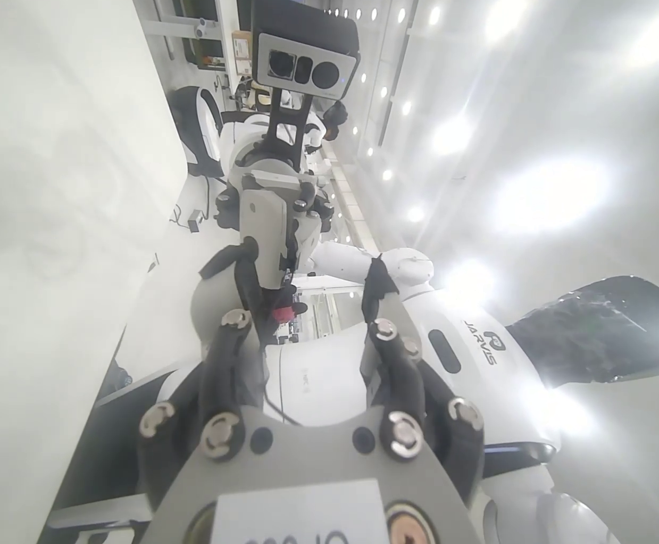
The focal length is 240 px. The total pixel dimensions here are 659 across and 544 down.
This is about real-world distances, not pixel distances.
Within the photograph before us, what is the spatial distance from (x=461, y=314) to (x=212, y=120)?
2654 millimetres

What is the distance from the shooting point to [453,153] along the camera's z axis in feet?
13.459

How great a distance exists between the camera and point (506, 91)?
334.9 centimetres

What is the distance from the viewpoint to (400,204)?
5285 millimetres

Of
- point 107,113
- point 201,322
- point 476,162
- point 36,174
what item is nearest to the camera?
point 201,322

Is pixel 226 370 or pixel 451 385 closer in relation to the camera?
pixel 226 370

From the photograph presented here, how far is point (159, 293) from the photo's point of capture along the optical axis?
173.2cm

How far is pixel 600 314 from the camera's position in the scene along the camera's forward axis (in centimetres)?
43.6

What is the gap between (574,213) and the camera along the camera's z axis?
2.961 m

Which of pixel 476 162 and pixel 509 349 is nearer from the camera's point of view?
pixel 509 349

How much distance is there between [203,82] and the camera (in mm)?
2681

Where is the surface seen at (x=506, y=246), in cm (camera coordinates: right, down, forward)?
(262.6, -38.6, 365.8)

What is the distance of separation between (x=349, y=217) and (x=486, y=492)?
5.446 metres

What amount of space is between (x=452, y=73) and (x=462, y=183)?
174.2cm

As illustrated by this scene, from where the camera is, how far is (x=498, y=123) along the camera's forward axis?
349.0cm

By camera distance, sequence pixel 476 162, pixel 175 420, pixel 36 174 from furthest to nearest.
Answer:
1. pixel 476 162
2. pixel 36 174
3. pixel 175 420

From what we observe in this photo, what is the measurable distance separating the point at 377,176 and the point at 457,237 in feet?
8.272

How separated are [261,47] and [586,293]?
0.647 meters

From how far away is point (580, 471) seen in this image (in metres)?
2.597

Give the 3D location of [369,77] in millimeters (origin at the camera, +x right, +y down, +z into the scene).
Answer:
(890, -4382, 5394)

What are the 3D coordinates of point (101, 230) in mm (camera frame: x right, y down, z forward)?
(-303, -56, 301)

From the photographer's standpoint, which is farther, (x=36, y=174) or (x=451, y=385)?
(x=451, y=385)

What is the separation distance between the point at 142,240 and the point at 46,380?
0.782 ft
